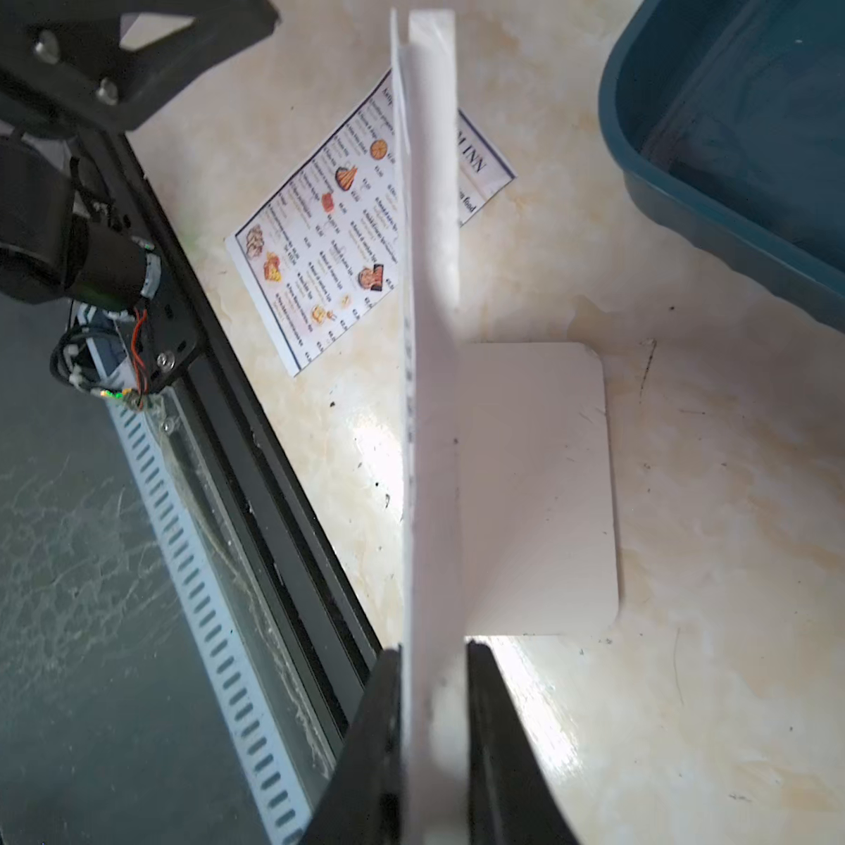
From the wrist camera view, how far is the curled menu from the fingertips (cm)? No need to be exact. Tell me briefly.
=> 33 centimetres.
